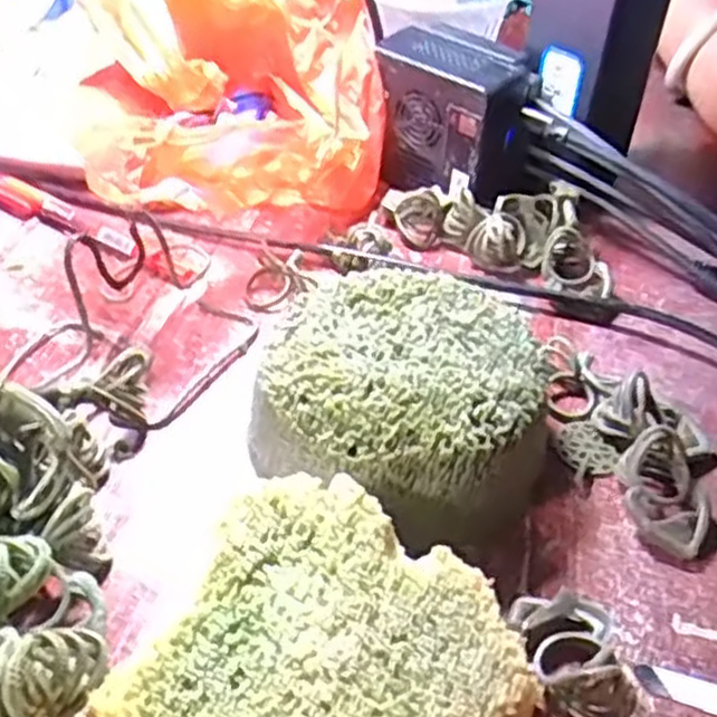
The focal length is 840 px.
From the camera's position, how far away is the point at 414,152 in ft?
1.459

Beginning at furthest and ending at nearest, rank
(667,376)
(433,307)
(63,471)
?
(667,376), (433,307), (63,471)

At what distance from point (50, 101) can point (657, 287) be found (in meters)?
0.326

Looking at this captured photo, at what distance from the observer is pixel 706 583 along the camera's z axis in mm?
282

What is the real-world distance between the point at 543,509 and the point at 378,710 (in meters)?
0.121

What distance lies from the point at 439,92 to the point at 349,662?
291mm

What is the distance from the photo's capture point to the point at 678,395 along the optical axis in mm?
350

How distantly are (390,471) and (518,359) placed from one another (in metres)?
0.066

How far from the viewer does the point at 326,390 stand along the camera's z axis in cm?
28.2

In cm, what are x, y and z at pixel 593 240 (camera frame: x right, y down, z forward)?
(12.4, -6.2, 43.9)

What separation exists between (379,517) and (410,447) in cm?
2.8

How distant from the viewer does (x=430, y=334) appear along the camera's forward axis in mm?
302

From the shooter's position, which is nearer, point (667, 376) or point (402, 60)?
point (667, 376)

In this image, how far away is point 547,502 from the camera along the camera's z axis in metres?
0.305

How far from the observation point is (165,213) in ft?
1.378

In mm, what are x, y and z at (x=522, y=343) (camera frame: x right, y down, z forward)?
(59, -5, 304)

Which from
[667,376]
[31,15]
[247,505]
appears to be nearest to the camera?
[247,505]

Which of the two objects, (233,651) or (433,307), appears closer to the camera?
(233,651)

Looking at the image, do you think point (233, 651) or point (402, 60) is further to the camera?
point (402, 60)

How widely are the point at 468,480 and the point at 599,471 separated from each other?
0.070 metres

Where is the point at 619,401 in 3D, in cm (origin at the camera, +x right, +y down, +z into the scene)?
(10.2, 1.7, 32.6)

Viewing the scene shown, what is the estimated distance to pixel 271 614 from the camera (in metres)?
0.222

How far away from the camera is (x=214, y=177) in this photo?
0.358 meters
